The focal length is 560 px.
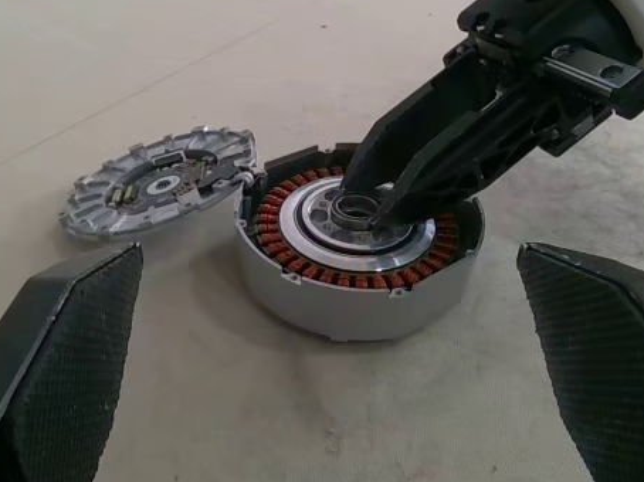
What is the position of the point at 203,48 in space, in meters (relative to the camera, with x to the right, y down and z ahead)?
(-0.083, -0.135, 0.379)

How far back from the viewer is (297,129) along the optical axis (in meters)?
0.290

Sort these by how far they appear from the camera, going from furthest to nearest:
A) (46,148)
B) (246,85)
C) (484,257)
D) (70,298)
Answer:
(246,85) > (46,148) > (484,257) > (70,298)

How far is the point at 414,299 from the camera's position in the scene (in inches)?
6.68

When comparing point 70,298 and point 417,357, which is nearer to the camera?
point 70,298

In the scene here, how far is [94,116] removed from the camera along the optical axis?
29.6cm

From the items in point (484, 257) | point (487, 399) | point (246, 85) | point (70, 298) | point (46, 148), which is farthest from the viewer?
point (246, 85)

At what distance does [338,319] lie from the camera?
0.173m

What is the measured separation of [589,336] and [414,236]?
0.107 m

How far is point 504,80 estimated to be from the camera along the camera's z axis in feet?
0.644

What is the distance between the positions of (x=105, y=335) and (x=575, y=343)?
0.071 metres

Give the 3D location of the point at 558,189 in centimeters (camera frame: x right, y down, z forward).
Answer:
(10.4, -2.3, 25.4)

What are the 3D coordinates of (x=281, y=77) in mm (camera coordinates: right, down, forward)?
(-26, -103, 345)

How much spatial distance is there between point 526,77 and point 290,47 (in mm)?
237

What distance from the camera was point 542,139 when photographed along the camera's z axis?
193 millimetres

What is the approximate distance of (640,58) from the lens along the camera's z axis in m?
0.186

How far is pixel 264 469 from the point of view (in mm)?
147

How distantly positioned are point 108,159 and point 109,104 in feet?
0.216

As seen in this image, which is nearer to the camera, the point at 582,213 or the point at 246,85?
the point at 582,213

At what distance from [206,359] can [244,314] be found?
0.86 inches

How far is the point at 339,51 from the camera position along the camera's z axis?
1.251ft

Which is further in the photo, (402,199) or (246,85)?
(246,85)

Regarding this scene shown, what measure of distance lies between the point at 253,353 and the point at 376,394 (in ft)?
0.131
